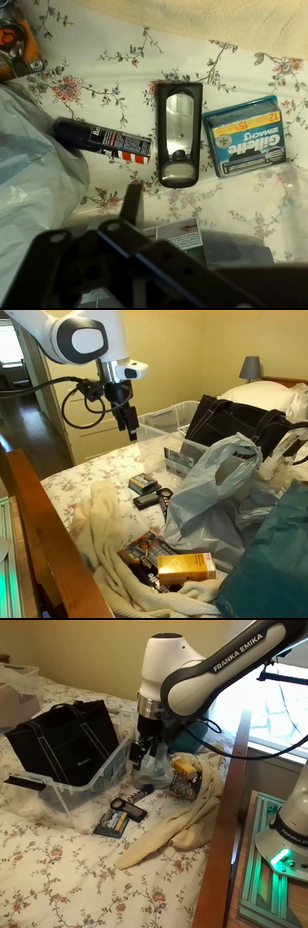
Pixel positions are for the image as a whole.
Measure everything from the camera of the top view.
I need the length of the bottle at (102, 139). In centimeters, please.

approximately 13.0 centimeters

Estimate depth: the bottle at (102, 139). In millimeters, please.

approximately 415 millimeters

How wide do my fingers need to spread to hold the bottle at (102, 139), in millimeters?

approximately 36 millimeters

